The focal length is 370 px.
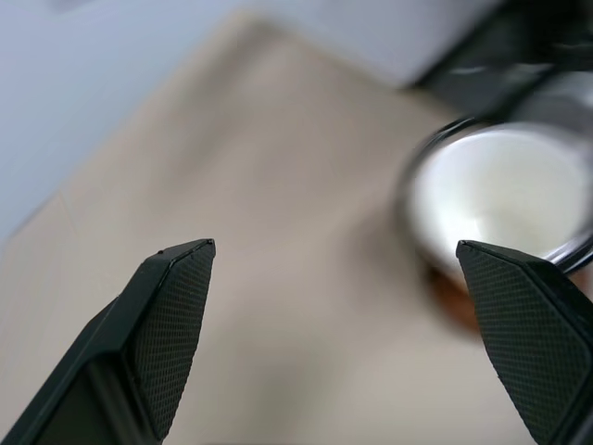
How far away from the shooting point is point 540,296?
68mm

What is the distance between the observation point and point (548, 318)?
6.6 cm

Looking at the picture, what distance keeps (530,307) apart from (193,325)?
0.072 meters

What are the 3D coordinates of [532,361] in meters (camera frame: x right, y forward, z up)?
(0.046, 0.071, -0.027)

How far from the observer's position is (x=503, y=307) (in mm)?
81

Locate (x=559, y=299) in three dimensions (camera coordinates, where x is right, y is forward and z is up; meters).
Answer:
(0.047, 0.065, -0.014)

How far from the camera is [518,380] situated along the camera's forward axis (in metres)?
0.075

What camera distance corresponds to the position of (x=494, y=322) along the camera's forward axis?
0.085 metres

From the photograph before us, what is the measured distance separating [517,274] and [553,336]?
14mm

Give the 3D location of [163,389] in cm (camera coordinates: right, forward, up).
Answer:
(-2.5, 6.9, -3.2)

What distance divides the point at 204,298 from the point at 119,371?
0.039 m

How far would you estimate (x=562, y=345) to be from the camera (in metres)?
0.062

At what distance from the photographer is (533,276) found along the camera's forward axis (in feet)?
0.237

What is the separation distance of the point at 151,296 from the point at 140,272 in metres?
0.010

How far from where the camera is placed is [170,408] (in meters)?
0.073

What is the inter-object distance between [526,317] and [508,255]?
0.050 feet

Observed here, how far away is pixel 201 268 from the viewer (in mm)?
93
